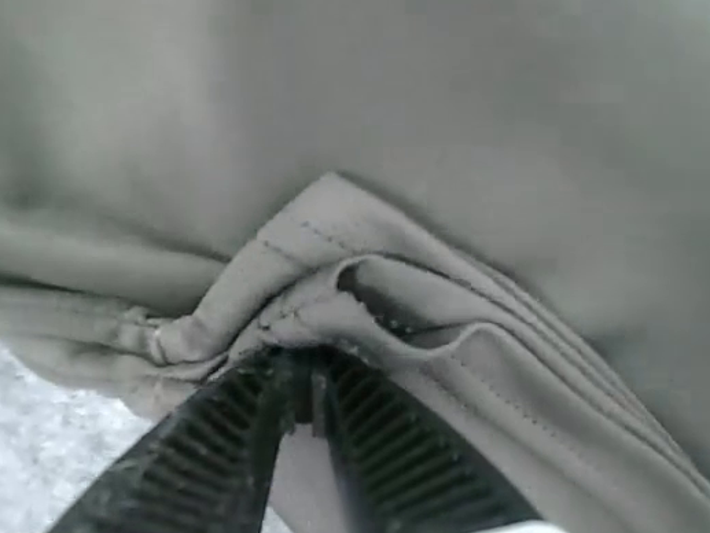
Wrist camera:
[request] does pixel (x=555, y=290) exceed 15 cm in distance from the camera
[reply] No
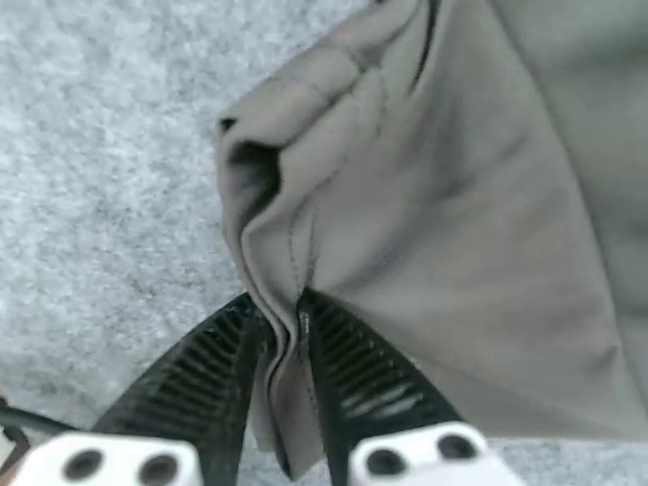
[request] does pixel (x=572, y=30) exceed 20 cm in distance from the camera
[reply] No
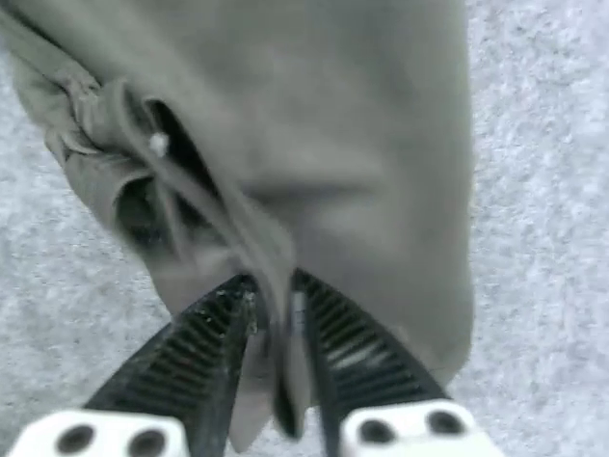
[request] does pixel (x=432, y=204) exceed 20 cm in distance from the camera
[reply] No
